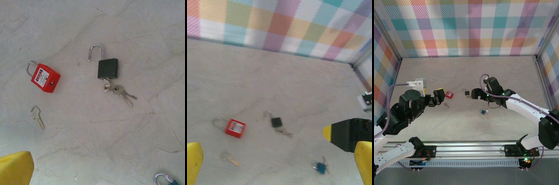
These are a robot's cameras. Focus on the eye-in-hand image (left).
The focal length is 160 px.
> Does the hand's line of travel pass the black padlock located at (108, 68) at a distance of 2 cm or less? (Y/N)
Y
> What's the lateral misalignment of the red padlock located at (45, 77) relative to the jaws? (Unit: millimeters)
left 116
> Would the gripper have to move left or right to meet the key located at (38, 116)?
left
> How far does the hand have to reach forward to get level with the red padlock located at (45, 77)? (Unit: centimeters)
20.3
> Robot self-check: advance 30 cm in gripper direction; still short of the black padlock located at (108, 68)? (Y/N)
N
